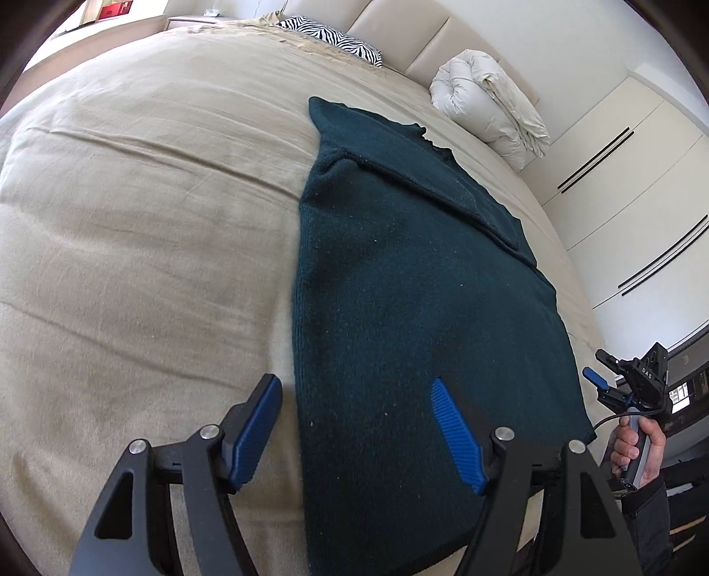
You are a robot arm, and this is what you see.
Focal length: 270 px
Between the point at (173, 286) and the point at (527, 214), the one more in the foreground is the point at (173, 286).
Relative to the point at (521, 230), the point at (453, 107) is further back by 479 mm.
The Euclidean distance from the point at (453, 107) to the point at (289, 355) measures 1429 mm.
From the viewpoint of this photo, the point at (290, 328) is 140 mm away.
